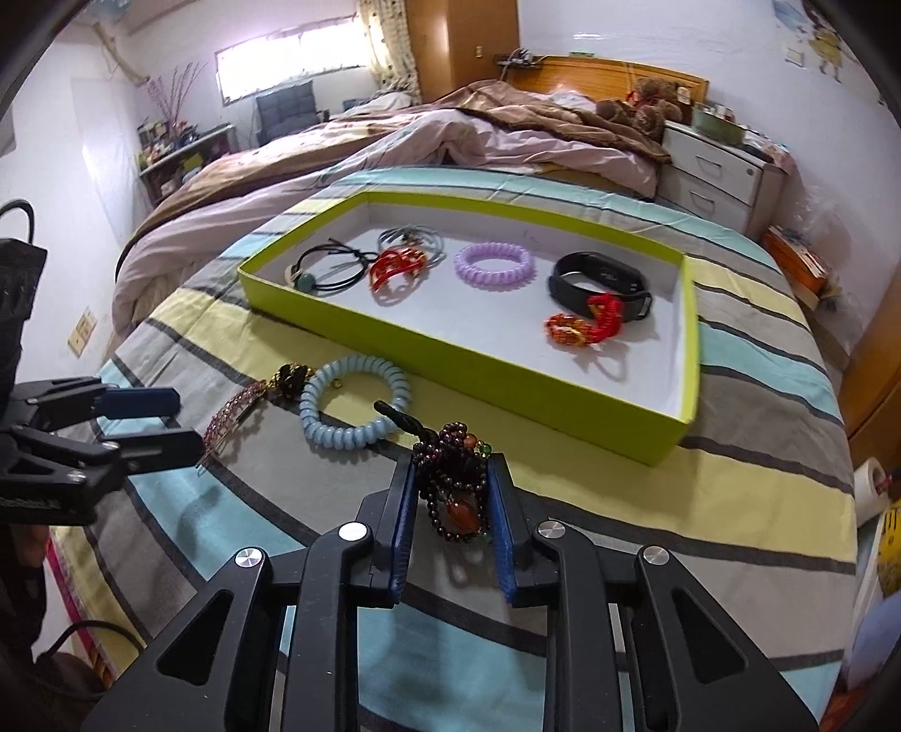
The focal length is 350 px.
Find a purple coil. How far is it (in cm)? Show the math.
Location: (493, 250)
Edge pixels: (454, 265), (534, 262)
Size in pixels = √((534 - 454)² + (265 - 262)²) = 80 px
Real size ≈ 5.3 cm
Depth = focal length × real size / size in pixels = 350 × 5.3 / 80 = 23.2 cm
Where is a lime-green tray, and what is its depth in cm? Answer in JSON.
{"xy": [639, 433], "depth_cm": 11.8}
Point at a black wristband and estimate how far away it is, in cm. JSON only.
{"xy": [620, 278], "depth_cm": 19.7}
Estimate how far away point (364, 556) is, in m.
0.07
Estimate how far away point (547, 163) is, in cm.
81.9
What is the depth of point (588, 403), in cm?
12.2
